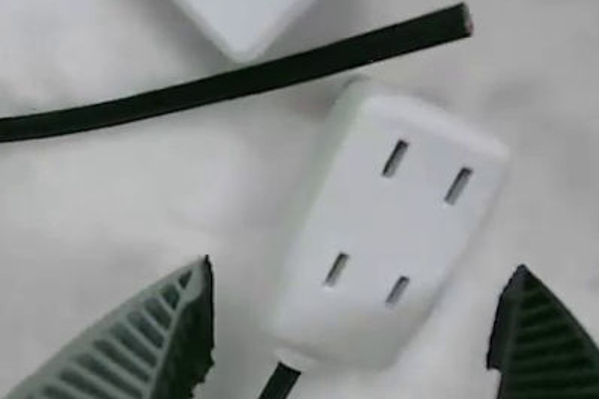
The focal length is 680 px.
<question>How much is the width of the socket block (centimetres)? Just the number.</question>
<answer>3.2</answer>
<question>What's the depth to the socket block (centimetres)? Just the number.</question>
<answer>12.8</answer>
